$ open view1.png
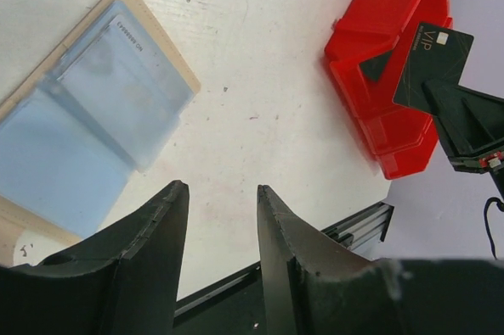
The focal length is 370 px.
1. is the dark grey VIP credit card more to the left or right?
right
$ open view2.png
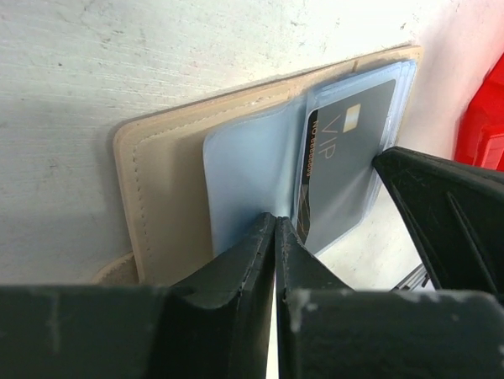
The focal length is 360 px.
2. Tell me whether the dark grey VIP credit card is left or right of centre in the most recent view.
right
